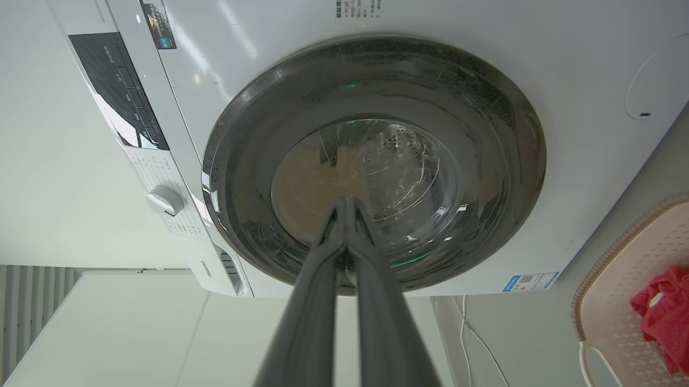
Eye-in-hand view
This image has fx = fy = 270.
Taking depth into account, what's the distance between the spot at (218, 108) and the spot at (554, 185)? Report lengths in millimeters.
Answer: 526
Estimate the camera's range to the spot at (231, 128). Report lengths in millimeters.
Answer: 313
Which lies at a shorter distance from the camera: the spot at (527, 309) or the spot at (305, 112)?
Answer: spot at (305, 112)
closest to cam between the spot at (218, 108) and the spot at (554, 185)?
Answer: spot at (218, 108)
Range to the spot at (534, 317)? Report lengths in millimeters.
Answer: 693
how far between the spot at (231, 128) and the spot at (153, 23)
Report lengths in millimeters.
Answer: 147
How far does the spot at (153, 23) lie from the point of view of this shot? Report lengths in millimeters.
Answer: 295
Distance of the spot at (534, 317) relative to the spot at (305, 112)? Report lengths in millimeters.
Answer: 802
